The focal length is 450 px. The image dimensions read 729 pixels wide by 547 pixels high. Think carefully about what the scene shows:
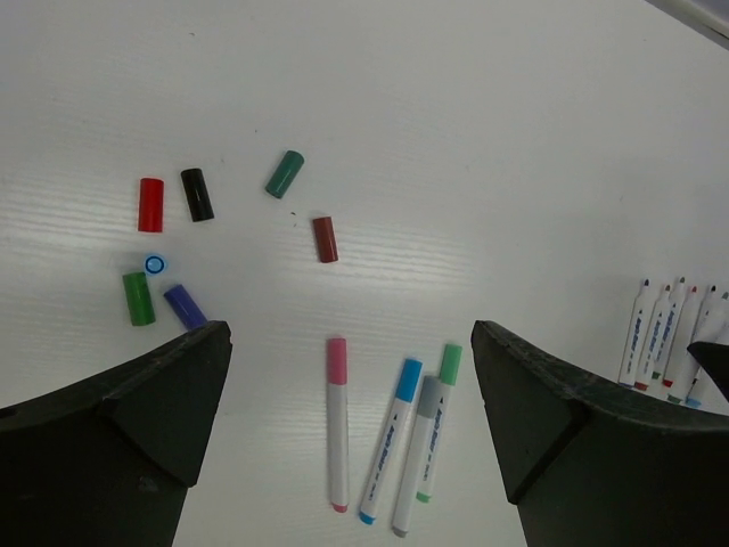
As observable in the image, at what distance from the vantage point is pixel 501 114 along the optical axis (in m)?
0.357

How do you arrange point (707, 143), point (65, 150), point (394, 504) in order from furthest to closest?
point (707, 143) > point (394, 504) > point (65, 150)

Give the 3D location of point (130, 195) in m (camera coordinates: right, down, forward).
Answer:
(-0.135, -0.048, 0.251)

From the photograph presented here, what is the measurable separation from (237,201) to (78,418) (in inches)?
8.56

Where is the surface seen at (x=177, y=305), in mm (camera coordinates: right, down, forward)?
(-112, 15, 260)

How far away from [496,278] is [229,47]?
0.832ft

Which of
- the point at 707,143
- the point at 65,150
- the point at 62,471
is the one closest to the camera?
the point at 62,471

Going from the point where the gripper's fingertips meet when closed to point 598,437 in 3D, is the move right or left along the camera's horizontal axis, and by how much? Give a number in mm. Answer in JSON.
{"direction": "right", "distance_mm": 43}

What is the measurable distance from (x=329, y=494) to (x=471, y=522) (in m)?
0.135

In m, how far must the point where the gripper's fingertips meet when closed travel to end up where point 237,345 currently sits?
0.154

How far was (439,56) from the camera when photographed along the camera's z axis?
0.330 m

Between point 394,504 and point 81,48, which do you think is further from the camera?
point 394,504

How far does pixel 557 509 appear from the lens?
0.086 metres

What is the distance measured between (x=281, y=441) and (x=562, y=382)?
0.801 feet

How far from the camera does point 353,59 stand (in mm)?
302

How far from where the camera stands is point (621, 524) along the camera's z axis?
68 mm

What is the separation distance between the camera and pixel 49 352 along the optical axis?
240 millimetres

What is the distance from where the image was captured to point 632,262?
43.3 centimetres

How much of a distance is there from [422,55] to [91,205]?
242mm

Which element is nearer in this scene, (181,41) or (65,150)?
(65,150)

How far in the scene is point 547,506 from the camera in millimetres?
91

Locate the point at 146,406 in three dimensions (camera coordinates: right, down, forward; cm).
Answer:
(-4.7, 2.7, 9.5)

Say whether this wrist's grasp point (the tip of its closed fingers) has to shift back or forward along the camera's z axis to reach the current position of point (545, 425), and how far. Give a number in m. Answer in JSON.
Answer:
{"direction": "back", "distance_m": 0.058}

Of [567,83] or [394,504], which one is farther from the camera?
[567,83]

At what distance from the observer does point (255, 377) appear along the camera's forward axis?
287 millimetres

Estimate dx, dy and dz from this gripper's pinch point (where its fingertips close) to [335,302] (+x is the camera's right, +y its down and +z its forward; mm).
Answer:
(-16, -1, 157)

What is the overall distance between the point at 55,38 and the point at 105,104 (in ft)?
0.124
